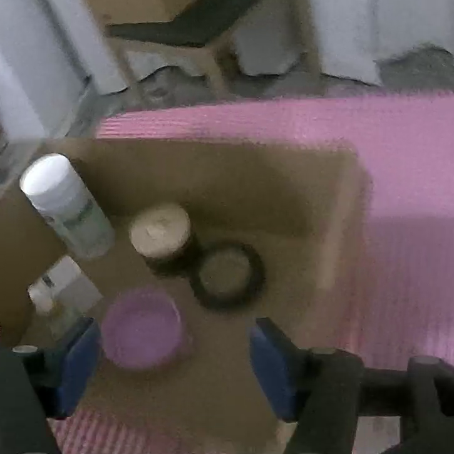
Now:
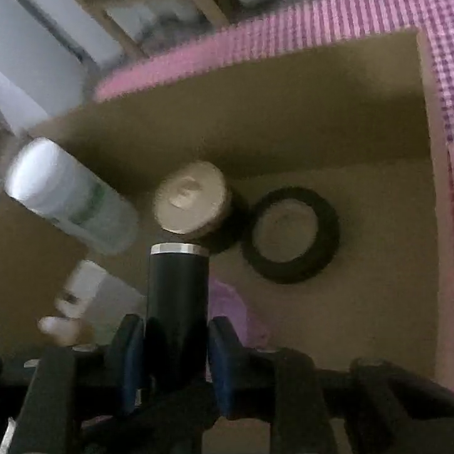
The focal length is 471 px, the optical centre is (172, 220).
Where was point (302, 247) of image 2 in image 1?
[234, 287]
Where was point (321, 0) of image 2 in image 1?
[309, 100]
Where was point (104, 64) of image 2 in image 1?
[104, 92]
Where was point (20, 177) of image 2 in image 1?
[32, 177]
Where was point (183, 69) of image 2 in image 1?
[178, 127]
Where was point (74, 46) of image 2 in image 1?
[84, 70]
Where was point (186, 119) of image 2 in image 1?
[173, 171]
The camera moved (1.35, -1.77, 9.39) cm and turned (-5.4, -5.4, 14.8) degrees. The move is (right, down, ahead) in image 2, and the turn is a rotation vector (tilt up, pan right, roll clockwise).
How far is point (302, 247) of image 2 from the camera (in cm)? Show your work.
In image 1: (234, 287)
Lens distortion: small
Without the rotation = (234, 287) rotated by (5.4, 5.4, -14.8) degrees = (288, 220)
Disparity in y = 220 - 247 = -27 px
Pixels from centre = 220 - 220 = 0 px
Depth = (focal length · move down - pixels from centre · move ahead) / disparity = (471 · (-1.77) - 0 · 9.39) / (-27) = (-833.67 - 0) / (-27) = -833.67 / (-27) = 30.9 cm
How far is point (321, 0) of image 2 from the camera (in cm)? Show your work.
In image 1: (309, 100)
Lens distortion: too large to triangulate
Estimated depth ≈ 41.6 cm
